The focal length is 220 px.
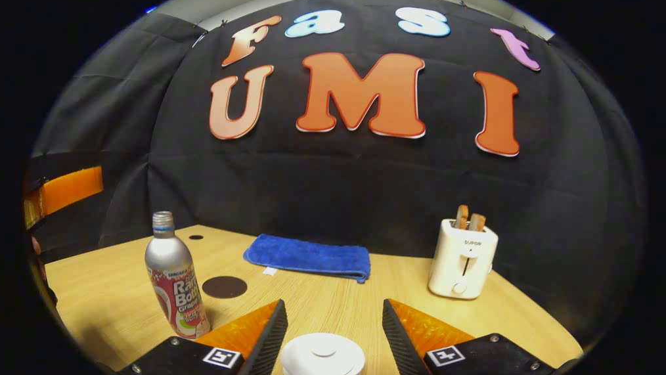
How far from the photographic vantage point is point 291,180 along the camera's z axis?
647 millimetres

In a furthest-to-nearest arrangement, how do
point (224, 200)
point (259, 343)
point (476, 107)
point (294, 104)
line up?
point (224, 200) → point (294, 104) → point (476, 107) → point (259, 343)

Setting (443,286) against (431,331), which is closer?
(431,331)

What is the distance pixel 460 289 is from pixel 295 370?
14.53 inches

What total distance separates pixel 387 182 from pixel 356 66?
0.425m

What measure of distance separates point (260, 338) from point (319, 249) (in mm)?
522

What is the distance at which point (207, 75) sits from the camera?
26.67 inches

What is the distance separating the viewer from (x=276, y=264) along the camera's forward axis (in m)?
0.492

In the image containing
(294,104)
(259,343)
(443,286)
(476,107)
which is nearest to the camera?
(259,343)

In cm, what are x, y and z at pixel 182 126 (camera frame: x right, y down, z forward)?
(-66.3, -33.8, 72.9)

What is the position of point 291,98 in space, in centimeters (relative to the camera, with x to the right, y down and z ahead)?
(-12.9, -33.1, 61.4)

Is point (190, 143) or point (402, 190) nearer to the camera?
point (402, 190)

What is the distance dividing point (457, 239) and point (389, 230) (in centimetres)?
25.3

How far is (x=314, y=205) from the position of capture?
64.0cm

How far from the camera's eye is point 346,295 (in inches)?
14.91

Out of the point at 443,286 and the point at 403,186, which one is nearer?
the point at 443,286

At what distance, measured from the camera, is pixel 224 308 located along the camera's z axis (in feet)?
0.910

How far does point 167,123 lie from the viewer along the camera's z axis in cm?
72.8

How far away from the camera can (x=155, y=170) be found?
24.82 inches

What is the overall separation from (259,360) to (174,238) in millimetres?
191

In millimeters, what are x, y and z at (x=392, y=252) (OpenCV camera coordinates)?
(185, 224, 599)

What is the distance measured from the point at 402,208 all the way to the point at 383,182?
0.101 m

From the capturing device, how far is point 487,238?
0.321 meters
